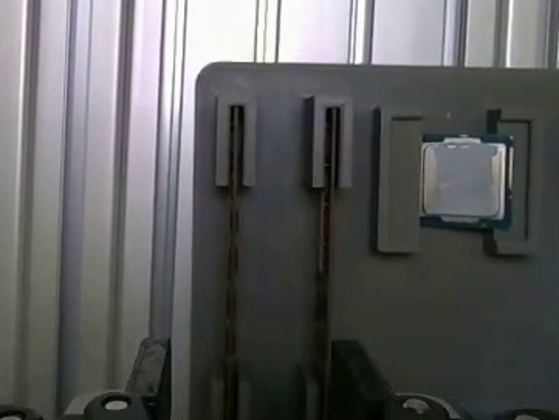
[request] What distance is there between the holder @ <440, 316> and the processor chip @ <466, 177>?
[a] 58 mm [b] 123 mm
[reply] [a]
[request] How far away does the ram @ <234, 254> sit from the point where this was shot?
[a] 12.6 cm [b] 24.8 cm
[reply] [b]
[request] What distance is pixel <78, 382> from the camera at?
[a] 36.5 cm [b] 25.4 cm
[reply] [b]
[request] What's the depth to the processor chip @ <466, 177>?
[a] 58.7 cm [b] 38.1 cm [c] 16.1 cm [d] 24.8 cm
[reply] [d]
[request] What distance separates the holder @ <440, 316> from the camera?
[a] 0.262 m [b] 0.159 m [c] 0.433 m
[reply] [a]
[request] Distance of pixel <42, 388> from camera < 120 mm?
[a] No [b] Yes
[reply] [a]
